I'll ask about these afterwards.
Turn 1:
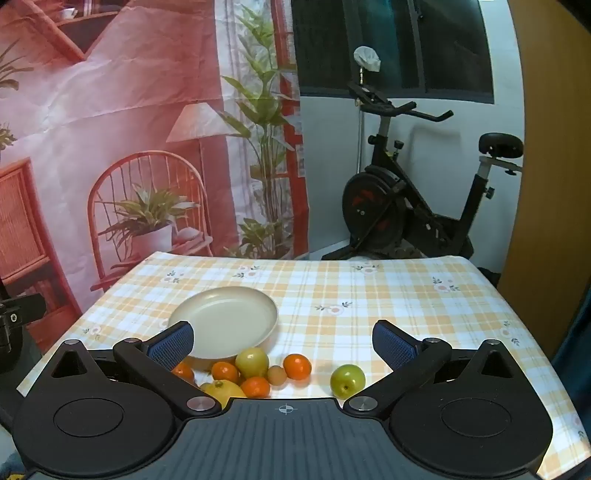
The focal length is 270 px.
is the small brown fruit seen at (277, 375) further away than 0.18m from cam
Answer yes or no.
yes

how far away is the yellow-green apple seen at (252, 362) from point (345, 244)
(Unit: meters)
1.585m

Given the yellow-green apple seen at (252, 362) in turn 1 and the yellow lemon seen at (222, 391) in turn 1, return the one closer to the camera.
the yellow lemon

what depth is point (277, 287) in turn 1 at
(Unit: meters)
0.573m

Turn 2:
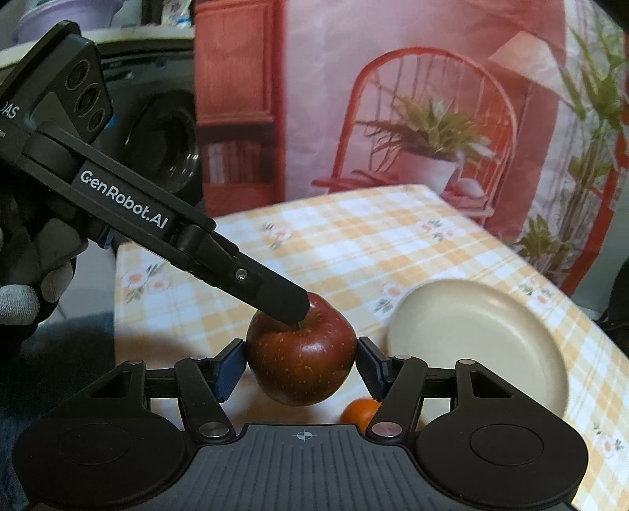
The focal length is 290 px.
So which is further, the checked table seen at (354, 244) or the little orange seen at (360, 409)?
the checked table

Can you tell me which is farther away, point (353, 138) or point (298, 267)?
point (353, 138)

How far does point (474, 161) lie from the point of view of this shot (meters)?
0.549m

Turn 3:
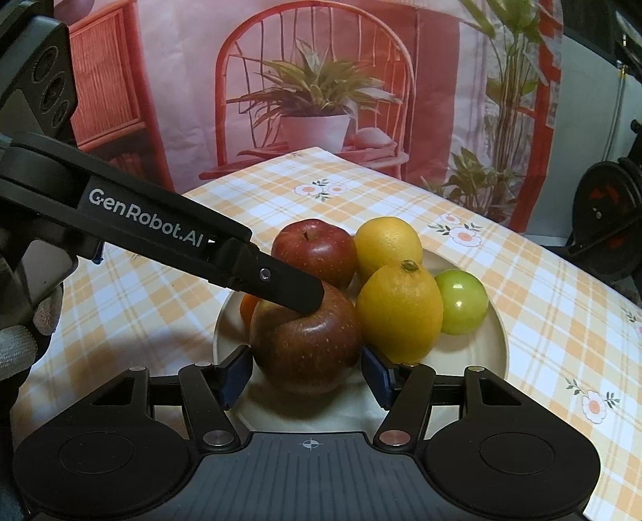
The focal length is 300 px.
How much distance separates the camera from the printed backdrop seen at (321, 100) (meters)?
0.516m

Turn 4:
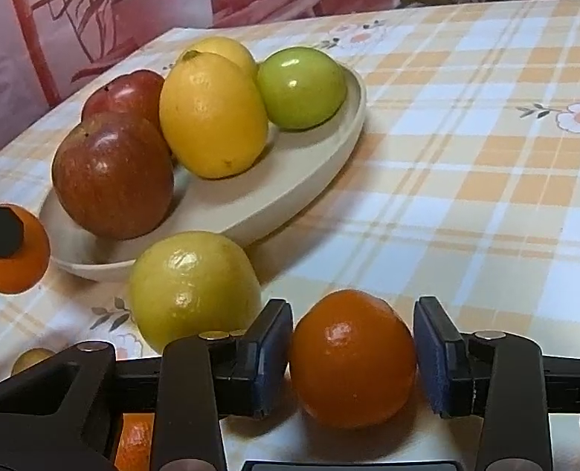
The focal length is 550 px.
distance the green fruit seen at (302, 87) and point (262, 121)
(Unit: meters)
0.029m

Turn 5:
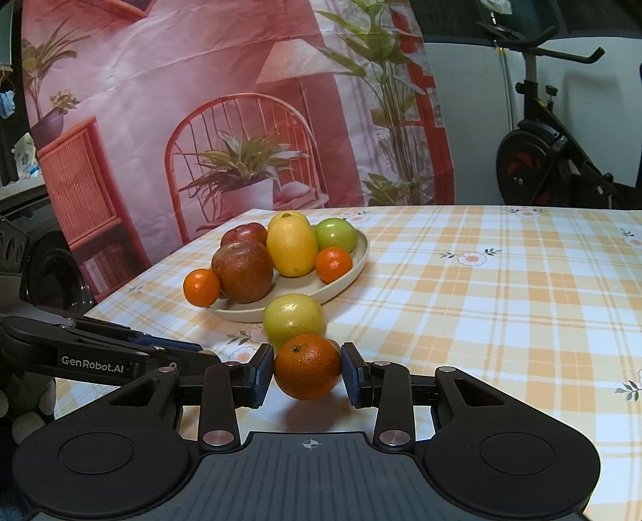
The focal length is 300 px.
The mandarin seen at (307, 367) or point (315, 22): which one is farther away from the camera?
point (315, 22)

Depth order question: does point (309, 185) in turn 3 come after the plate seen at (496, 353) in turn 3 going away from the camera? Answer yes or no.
yes

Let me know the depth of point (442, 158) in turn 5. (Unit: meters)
0.903m

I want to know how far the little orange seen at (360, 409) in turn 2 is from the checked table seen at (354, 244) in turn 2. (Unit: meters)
0.240m

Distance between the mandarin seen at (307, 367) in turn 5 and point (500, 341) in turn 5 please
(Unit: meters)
0.136m

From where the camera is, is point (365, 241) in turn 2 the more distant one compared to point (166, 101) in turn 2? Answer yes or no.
no

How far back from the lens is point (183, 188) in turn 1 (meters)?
0.834m

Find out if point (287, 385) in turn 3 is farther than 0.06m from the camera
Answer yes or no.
yes

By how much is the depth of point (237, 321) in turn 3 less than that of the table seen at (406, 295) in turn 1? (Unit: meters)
0.295m

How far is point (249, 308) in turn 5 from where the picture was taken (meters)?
0.295m

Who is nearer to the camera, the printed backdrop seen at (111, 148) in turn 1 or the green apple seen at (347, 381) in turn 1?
the green apple

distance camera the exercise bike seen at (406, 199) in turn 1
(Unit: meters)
1.326m

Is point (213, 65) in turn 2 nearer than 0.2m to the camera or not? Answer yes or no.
no

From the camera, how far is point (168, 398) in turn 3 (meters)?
0.084m

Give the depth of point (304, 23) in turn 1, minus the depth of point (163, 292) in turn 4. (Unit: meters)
1.142m

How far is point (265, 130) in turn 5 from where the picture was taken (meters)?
0.711m

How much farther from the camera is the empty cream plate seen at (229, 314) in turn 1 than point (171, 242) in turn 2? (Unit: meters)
0.403m

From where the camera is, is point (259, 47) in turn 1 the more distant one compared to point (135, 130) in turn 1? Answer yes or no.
yes

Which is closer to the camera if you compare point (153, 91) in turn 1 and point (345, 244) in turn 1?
point (153, 91) in turn 1

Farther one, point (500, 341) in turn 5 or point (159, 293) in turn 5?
point (159, 293) in turn 5

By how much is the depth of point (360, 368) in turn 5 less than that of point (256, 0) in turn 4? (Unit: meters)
0.633m

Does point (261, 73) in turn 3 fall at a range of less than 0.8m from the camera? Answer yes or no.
yes

